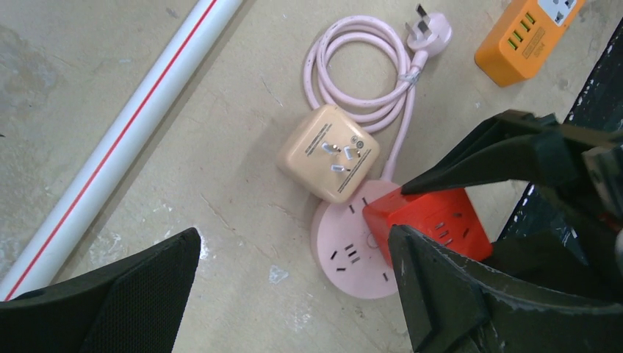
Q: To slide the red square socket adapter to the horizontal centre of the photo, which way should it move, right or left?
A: left
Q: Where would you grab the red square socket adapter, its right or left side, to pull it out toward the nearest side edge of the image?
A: right
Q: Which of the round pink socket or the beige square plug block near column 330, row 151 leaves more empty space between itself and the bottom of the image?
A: the beige square plug block
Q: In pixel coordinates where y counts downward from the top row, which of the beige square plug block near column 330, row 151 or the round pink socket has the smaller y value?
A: the beige square plug block
